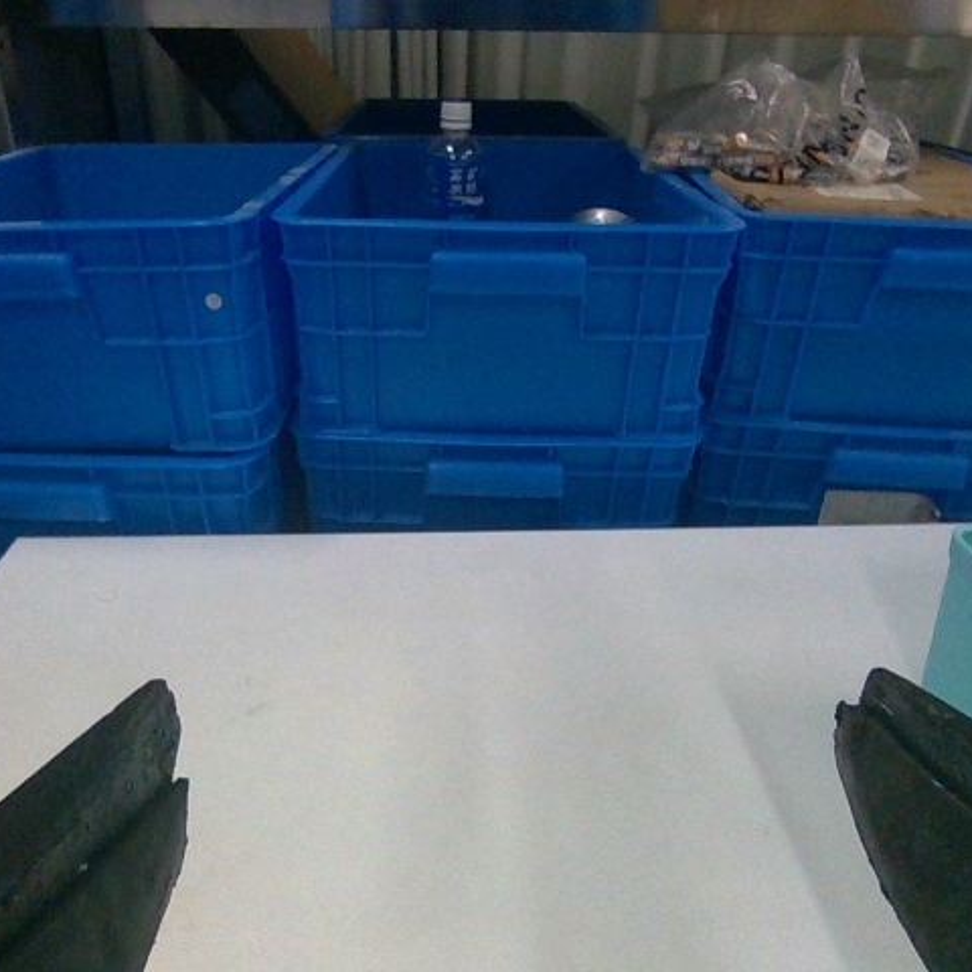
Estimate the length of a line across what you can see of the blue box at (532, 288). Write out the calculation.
Real span ≈ 29.0 cm
Edge pixels: (296, 288), (717, 288)
Span in pixels = 717 − 296 = 421 px
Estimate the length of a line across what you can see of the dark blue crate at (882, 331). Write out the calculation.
Real span ≈ 15.8 cm
Edge pixels: (878, 423), (889, 219)
Span in pixels = √((889 − 878)² + (423 − 219)²) = 204 px
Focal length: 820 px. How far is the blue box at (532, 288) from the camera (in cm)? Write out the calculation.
Distance from the camera = focal length × real span ÷ span in pixels = 820 × 29.0 ÷ 421 = 56.5 cm
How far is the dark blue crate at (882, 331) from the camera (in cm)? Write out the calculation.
Distance from the camera = focal length × real span ÷ span in pixels = 820 × 15.8 ÷ 204 = 63.5 cm
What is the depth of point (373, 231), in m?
0.537
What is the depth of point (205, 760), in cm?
41.0
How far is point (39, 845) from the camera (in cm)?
7.2
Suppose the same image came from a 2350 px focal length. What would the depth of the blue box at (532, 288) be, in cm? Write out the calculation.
Distance from the camera = focal length × real span ÷ span in pixels = 2350 × 29.0 ÷ 421 = 161.9 cm
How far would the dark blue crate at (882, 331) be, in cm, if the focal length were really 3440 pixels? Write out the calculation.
Distance from the camera = focal length × real span ÷ span in pixels = 3440 × 15.8 ÷ 204 = 266.4 cm
